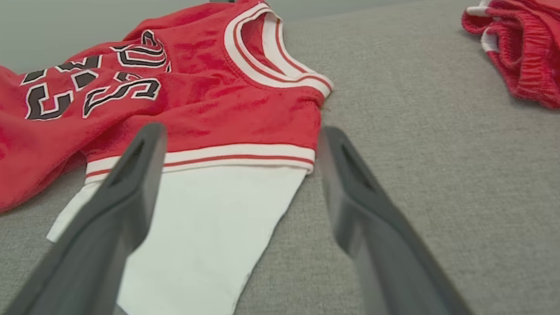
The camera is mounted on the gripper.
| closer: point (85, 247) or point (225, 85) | point (85, 247) |
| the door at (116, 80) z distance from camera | no door in this image |
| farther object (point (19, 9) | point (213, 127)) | point (19, 9) |
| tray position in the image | no tray in view |
